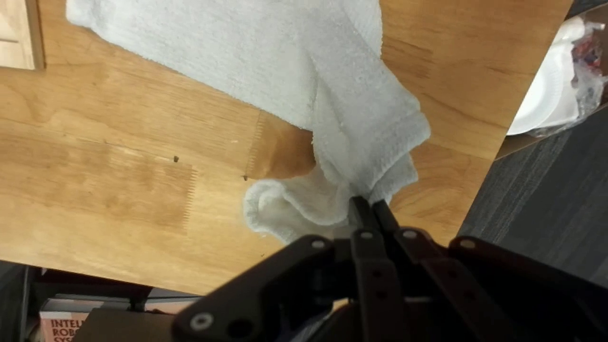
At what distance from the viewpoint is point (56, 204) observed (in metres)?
0.329

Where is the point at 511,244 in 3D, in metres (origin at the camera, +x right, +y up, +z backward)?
(0.901, -0.313, -1.527)

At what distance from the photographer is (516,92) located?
33.0 cm

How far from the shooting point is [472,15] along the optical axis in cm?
30.0

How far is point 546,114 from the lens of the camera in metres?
0.974

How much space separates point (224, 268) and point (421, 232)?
28.2 centimetres

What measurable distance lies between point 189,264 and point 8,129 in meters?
0.199

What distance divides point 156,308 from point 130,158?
0.636 m

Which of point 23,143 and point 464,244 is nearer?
point 464,244

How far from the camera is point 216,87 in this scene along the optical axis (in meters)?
0.291

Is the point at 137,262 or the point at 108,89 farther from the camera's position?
the point at 137,262

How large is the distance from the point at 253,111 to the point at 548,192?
1539 mm

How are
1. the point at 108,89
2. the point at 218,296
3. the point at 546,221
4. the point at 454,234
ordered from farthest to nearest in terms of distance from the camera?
the point at 546,221 > the point at 454,234 > the point at 108,89 > the point at 218,296

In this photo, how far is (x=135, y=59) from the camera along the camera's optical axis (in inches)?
11.27

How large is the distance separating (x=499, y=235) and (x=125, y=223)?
1.554 metres

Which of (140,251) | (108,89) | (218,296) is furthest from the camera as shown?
(140,251)

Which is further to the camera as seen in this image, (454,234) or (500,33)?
(454,234)

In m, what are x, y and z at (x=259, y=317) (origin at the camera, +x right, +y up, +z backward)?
(-0.012, -0.037, -0.090)

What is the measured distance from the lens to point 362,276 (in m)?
0.096

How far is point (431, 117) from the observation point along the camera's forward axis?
0.333m

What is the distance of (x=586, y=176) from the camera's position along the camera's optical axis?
1.420 metres

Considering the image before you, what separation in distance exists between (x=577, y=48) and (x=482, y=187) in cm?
60.6

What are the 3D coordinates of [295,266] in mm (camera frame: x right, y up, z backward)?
(-3, -29, -107)
